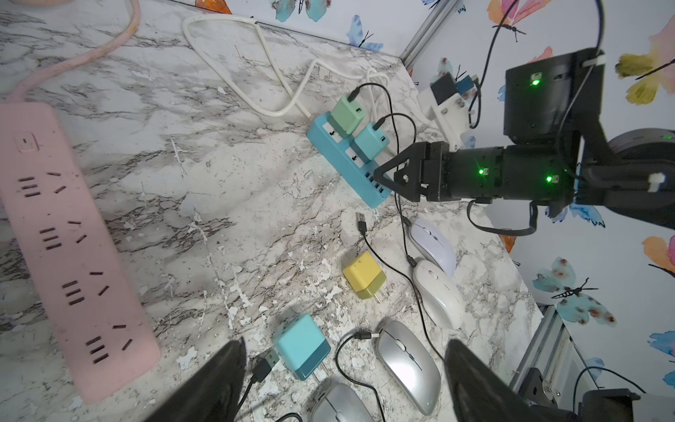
Along the image's horizontal, which way should someone push the grey mouse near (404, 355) to move it toward the teal charger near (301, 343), right or left?
A. right
B. left
Answer:
B
If sunlight bounced off a mirror at the grey mouse and landed on the teal charger, which way in the frame would the reflected light travel, left or right?
A. left
B. right
Answer:
A
When handing tools across in bottom-to-top image order, which of the blue power strip or the teal charger passes over last?
A. the blue power strip
B. the teal charger
Answer:
A
With a depth crop keeping only points farther than some threshold, which of the blue power strip or the teal charger could be kept while the other is removed?
A. the teal charger
B. the blue power strip
Answer:
B
